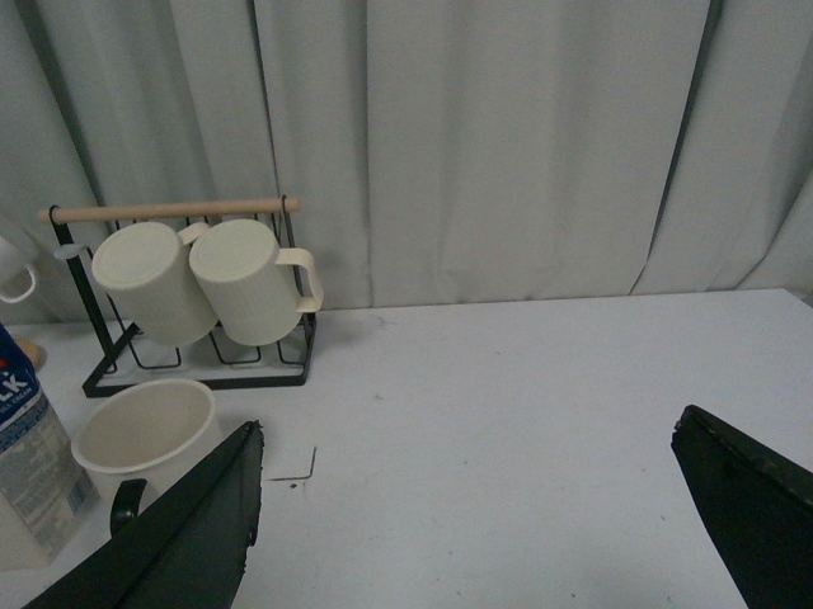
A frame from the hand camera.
Prompt: How far does the TCP still need to travel forward to reach the level of the cup near (241, 267)?
Response: Approximately 31.1 cm

Prompt: gripper has to go left to reach the cup near (241, 267)? Yes or no?
Response: Yes

